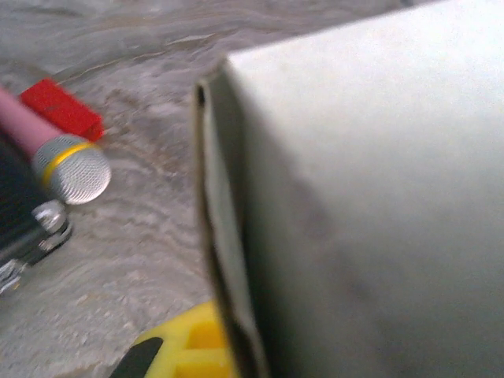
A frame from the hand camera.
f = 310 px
To fit around the red block near (48, 100), the fingers should spread 0.031 m.
From the camera's viewpoint, the farther of the microphone near (71, 165) and the black case near (35, 226) is the microphone.
The red block near (48, 100) is at a depth of 0.265 m.
